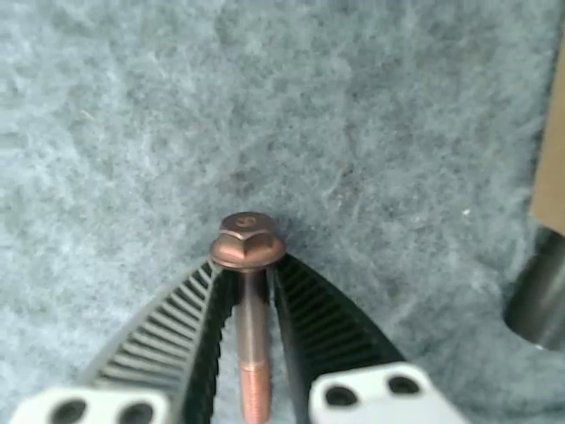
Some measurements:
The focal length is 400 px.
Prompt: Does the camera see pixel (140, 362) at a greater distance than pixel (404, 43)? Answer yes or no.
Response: No.

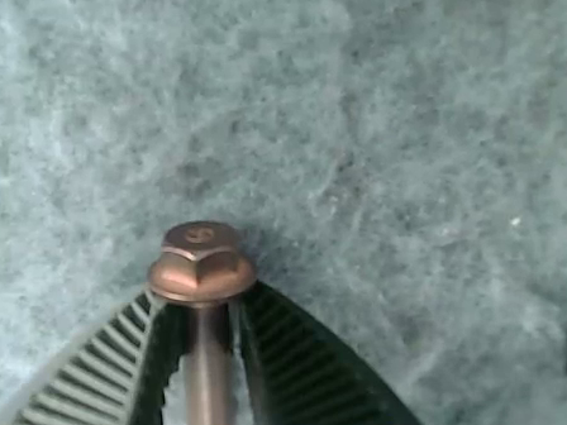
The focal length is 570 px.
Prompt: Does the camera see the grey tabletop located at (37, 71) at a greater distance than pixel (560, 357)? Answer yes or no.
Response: No.

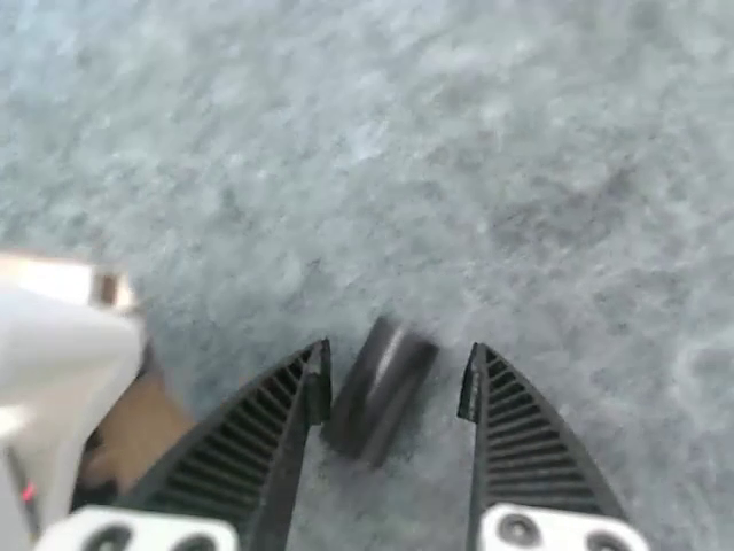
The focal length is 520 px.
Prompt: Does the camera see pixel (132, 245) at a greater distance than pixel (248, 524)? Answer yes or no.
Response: Yes.

